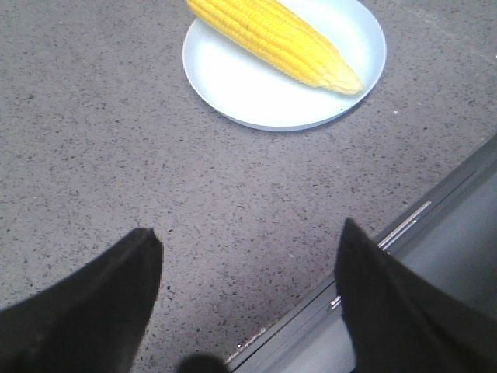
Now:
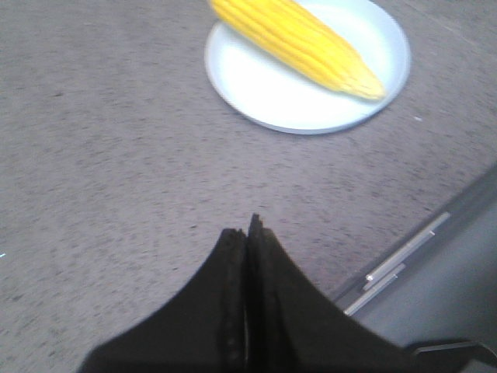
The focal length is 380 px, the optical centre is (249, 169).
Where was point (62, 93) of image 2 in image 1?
[34, 96]
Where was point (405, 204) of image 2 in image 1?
[384, 200]
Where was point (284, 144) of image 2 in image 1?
[262, 142]
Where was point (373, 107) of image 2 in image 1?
[351, 102]
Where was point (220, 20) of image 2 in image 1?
[196, 17]
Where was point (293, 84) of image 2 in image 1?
[270, 80]
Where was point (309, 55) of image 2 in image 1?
[284, 51]
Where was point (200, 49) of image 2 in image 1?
[176, 47]
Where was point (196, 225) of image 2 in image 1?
[173, 229]
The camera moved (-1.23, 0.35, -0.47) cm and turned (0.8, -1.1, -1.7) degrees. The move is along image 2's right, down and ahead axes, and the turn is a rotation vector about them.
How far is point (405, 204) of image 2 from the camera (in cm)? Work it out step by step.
Match in image 1: (384, 200)
Lens distortion: small
Without the rotation = (384, 200) rotated by (-0.8, 1.1, 1.7) degrees = (391, 210)
Parallax in x = 391 - 405 = -14 px
Pixels from centre = 391 - 249 = 142 px
Depth = (focal length × move right - pixels from centre × move ahead) / parallax = (380 × (-1.23) - 142 × (-0.47)) / (-14) = (-467.4 - (-66.74)) / (-14) = -400.66 / (-14) = 28.6 cm
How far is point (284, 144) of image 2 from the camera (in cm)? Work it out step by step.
Match in image 1: (262, 142)
Lens distortion: small
Without the rotation = (262, 142) rotated by (-0.8, 1.1, 1.7) degrees = (270, 148)
Parallax in x = 270 - 284 = -14 px
Pixels from centre = 270 - 249 = 21 px
Depth = (focal length × move right - pixels from centre × move ahead) / parallax = (380 × (-1.23) - 21 × (-0.47)) / (-14) = (-467.4 - (-9.87)) / (-14) = -457.53 / (-14) = 32.7 cm
